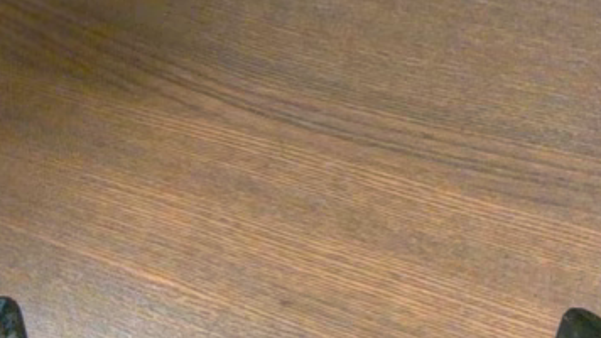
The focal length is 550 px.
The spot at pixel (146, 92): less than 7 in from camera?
No.
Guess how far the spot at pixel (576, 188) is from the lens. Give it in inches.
11.6 in.
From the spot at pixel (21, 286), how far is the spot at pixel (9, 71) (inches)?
5.8 in.
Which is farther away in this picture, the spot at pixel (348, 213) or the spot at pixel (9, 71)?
The spot at pixel (9, 71).
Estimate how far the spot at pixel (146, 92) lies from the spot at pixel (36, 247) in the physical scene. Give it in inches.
4.5 in.
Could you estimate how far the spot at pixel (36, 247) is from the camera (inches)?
12.9 in.
